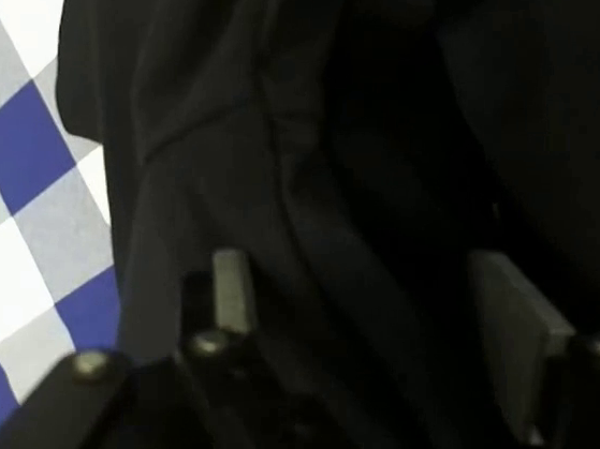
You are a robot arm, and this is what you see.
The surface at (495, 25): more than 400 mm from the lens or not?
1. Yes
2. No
2
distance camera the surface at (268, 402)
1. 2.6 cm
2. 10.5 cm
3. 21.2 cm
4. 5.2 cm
2
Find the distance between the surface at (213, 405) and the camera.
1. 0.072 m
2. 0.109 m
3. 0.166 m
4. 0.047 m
2
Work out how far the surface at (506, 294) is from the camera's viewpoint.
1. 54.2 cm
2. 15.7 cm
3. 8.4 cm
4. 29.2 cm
2
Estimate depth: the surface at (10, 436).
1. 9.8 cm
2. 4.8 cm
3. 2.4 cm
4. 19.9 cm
1
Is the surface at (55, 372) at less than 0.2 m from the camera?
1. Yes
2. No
1
